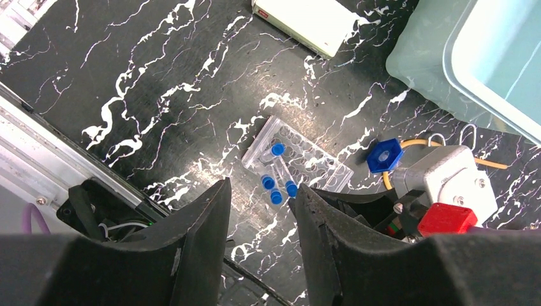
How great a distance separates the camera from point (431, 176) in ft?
0.46

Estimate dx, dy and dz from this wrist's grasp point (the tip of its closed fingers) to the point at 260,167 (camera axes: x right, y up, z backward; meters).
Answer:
(-0.005, 0.002, -0.231)

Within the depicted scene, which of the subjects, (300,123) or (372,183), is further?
(372,183)

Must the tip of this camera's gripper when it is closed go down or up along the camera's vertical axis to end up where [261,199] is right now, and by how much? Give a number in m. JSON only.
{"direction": "down", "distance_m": 0.046}

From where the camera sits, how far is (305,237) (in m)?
0.12

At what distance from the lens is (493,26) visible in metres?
0.40

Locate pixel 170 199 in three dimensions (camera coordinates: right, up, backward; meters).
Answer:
(-0.129, -0.059, -0.374)

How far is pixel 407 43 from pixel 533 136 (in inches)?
6.60

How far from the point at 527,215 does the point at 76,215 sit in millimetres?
745

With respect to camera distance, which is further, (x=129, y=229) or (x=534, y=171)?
(x=534, y=171)

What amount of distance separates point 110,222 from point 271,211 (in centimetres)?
22.0

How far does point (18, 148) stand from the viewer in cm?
32.7

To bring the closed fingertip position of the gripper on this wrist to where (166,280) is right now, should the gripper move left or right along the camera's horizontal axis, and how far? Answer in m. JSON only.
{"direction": "left", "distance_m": 0.018}

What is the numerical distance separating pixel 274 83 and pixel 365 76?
0.13m

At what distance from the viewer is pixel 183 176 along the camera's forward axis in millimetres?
370

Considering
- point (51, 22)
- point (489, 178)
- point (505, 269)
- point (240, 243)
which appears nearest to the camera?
point (505, 269)

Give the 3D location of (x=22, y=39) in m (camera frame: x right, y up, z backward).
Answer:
(-0.272, 0.130, -0.304)

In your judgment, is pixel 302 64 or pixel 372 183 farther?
pixel 372 183

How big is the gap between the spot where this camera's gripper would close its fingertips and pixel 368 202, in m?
0.11

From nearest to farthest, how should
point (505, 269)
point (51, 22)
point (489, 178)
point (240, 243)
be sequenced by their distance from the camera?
1. point (505, 269)
2. point (51, 22)
3. point (240, 243)
4. point (489, 178)

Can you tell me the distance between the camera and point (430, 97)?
38.0cm

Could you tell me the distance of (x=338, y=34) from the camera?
33.0 cm

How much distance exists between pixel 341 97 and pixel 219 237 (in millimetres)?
318

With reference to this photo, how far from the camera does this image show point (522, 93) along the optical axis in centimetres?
36.8

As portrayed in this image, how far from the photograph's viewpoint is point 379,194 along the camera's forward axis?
222mm

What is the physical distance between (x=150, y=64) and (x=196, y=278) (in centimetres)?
31.4

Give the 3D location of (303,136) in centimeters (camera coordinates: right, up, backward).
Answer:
(5.4, 2.8, -38.8)
